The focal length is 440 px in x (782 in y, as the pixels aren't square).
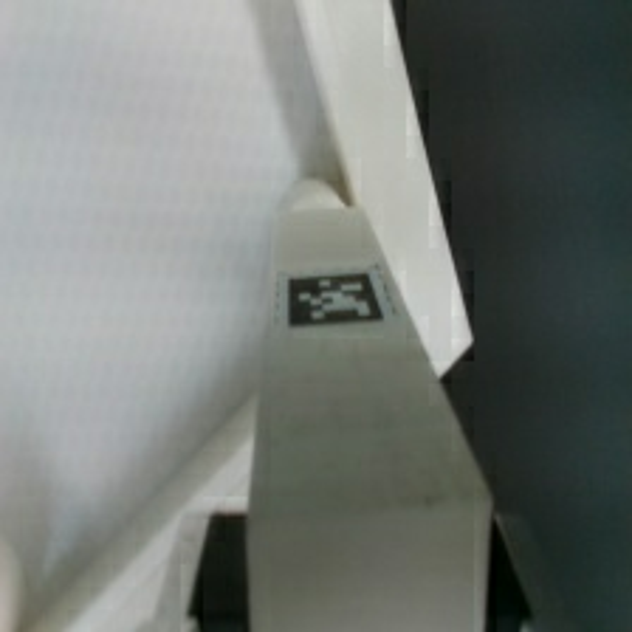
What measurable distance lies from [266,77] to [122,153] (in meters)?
0.058

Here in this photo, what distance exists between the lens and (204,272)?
18.4 cm

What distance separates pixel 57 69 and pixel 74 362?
6.5 cm

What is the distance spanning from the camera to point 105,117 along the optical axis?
171mm

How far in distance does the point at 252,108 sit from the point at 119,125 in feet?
0.166

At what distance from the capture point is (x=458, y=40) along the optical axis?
0.185 m

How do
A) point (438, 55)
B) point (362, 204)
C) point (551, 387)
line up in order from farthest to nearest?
point (551, 387) → point (438, 55) → point (362, 204)

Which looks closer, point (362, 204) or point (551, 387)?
point (362, 204)

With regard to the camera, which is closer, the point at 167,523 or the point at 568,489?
the point at 167,523

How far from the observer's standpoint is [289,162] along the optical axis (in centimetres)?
18.2

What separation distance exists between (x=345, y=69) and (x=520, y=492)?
0.149 m

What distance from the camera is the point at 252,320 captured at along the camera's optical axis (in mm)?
190

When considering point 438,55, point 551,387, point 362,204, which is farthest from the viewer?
point 551,387

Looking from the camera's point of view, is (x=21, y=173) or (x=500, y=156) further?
(x=500, y=156)

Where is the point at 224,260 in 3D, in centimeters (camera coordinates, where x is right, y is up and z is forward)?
(-4.0, 1.2, 18.5)

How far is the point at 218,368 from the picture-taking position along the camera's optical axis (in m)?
0.191

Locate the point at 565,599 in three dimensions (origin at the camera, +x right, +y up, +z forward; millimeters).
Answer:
(129, -86, 235)

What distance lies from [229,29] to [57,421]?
4.53 inches

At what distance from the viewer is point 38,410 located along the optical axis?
0.184 meters

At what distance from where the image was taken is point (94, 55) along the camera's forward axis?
16.7 cm

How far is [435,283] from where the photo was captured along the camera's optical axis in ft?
0.567

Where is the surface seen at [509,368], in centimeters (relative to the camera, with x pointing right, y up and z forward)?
(8.9, -1.5, 21.1)
